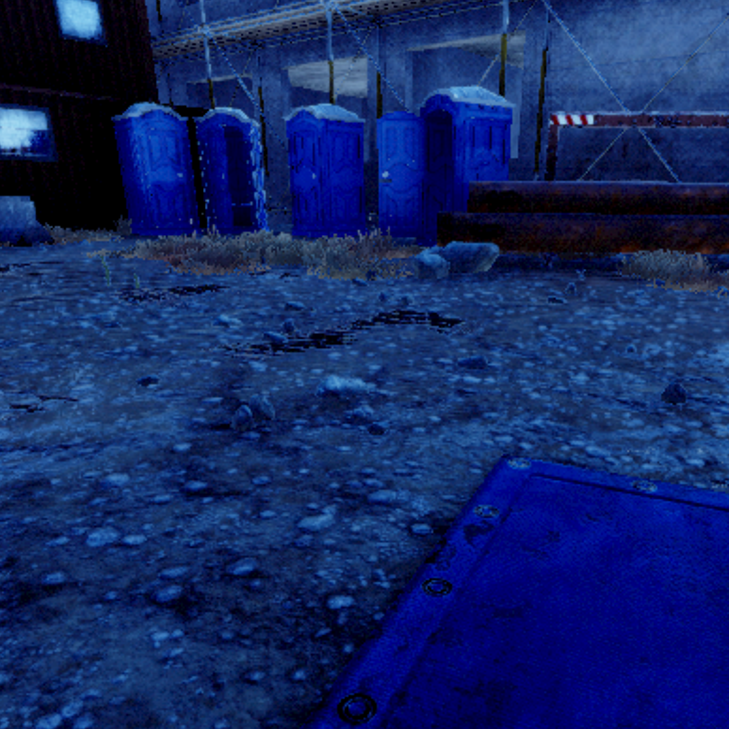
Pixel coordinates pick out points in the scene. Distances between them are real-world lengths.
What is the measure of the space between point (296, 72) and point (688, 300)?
17.4m

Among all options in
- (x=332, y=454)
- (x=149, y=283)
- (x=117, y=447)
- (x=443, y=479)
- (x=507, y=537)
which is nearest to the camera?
(x=507, y=537)

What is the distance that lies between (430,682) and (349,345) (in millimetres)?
2841

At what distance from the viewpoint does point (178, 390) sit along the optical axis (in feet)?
9.85

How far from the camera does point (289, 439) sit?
2361 mm

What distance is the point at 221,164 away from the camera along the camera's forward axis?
13.0 m

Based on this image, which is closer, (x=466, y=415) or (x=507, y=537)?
(x=507, y=537)

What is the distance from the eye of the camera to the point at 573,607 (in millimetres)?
1276

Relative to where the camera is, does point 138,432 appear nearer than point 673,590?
No

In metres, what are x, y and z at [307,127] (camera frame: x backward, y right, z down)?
(-12.41, -1.00, -4.46)

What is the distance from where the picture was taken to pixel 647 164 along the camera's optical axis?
1092cm

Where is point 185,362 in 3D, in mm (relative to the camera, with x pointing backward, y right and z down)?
(-3515, -982, 15)

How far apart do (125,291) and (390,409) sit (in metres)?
4.28

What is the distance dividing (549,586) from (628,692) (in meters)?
0.34

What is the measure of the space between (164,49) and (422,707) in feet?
64.9

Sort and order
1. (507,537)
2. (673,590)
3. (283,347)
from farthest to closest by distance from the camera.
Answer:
(283,347)
(507,537)
(673,590)

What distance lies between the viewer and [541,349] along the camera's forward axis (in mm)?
3782

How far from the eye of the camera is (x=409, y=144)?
10.5 meters

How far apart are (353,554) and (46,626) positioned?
710 millimetres

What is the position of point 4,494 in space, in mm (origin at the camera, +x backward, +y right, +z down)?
(-1991, -1124, 425)

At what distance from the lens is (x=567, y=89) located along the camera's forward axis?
38.3ft

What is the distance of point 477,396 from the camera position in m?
2.81

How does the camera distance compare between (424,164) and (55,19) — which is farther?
(55,19)
